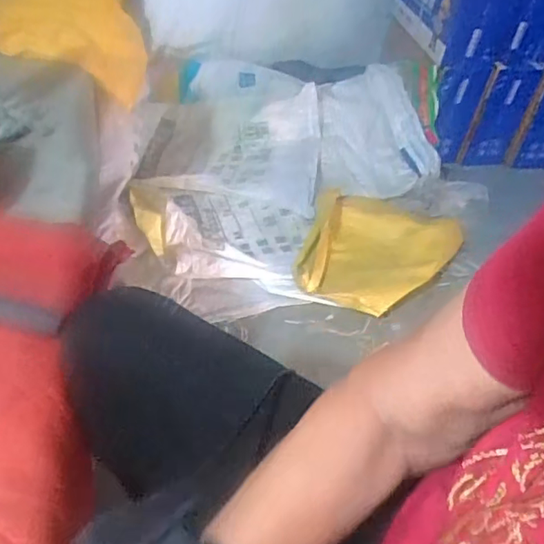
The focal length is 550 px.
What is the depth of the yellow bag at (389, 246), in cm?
125.6
